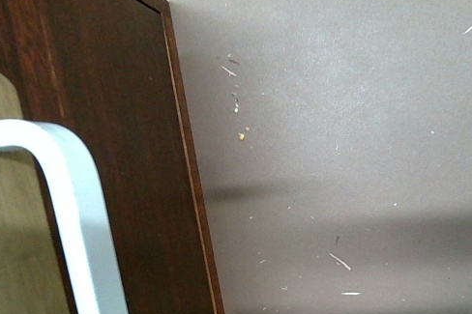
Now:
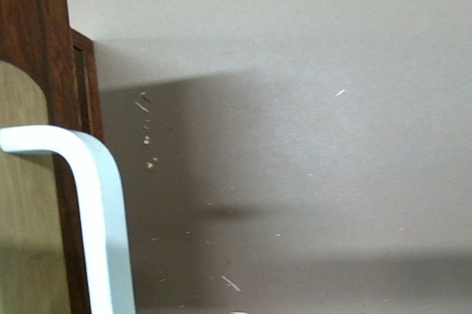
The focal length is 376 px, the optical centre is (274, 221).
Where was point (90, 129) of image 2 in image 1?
[175, 102]
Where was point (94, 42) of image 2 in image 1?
[170, 3]
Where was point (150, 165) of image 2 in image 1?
[242, 136]
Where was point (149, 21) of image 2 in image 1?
out of view
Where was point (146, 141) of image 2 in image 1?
[236, 109]
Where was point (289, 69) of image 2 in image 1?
[404, 6]
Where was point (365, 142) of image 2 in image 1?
out of view
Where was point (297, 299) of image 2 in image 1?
[419, 275]
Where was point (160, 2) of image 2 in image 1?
out of view
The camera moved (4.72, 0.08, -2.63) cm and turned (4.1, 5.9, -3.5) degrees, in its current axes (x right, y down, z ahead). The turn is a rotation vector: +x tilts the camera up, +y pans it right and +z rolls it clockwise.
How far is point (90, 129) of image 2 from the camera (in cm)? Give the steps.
Match in image 1: (175, 102)
Lens distortion: small
Corrected for the turn = (175, 102) rotated by (-4.1, -5.9, 3.5) degrees = (142, 121)
Disparity in x = 142 - 90 = 52 px
Pixels from centre = 142 - 274 = -132 px
Depth = (focal length * move right - pixels from centre * move ahead) / disparity = (376 * 4.72 - (-132) * (-2.63)) / 52 = (1774.72 - 347.16) / 52 = 1427.56 / 52 = 27.5 cm
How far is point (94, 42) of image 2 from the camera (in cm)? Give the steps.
Match in image 1: (170, 3)
Lens distortion: small
Corrected for the turn = (170, 3) rotated by (-4.1, -5.9, 3.5) degrees = (145, 24)
Disparity in x = 145 - 94 = 51 px
Pixels from centre = 145 - 274 = -129 px
Depth = (focal length * move right - pixels from centre * move ahead) / disparity = (376 * 4.72 - (-129) * (-2.63)) / 51 = (1774.72 - 339.27) / 51 = 1435.45 / 51 = 28.1 cm
